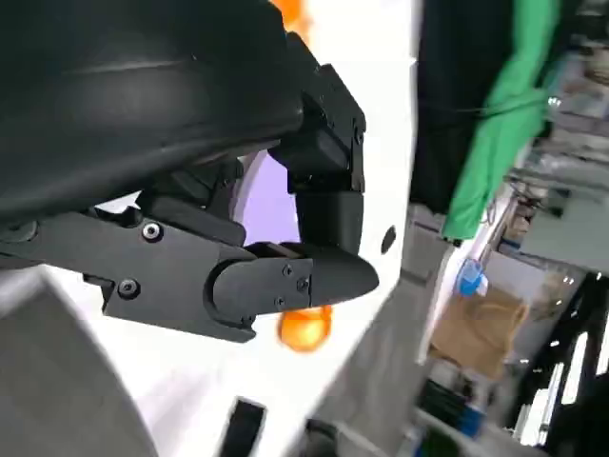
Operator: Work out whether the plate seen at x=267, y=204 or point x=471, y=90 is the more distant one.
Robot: point x=471, y=90
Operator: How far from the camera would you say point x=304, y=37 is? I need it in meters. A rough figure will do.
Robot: 0.32 meters
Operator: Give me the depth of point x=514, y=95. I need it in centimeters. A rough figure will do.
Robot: 74 centimeters
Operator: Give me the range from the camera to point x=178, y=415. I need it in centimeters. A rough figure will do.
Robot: 36 centimeters
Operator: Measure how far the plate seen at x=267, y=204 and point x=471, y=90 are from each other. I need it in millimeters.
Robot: 553 millimeters
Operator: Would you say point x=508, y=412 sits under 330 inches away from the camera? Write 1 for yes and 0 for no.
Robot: 1
